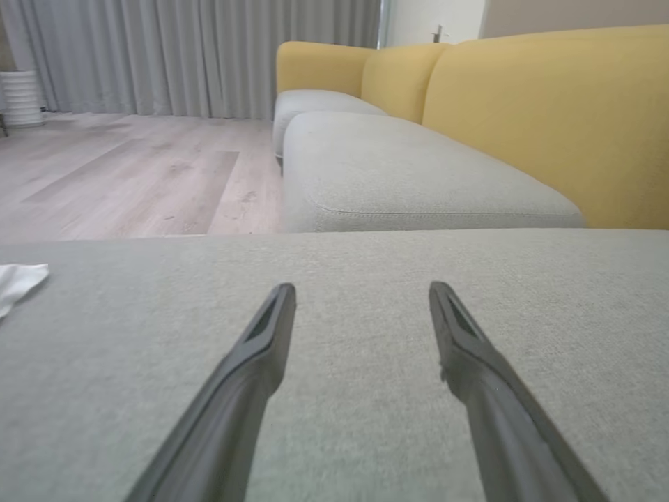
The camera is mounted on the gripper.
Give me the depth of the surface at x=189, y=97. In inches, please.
roughly 126.7 inches
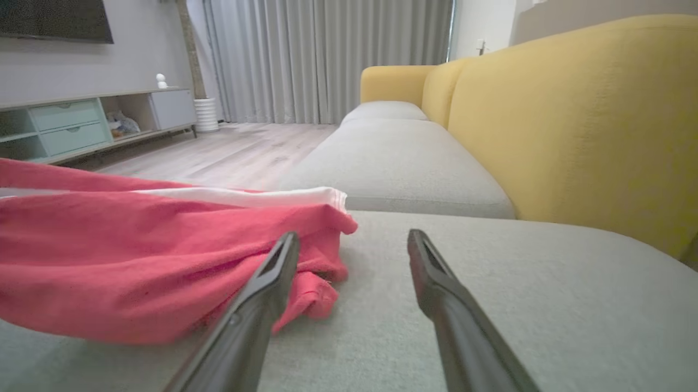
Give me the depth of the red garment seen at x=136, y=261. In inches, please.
roughly 7.0 inches
